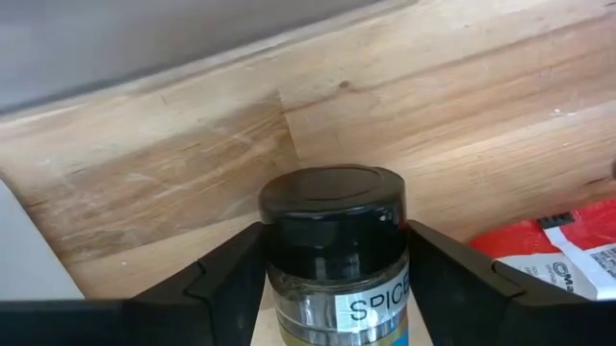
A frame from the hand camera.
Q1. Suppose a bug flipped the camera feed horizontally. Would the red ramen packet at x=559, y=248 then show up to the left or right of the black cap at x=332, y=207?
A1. left

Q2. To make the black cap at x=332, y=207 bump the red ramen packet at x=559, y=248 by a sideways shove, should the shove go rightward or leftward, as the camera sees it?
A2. rightward

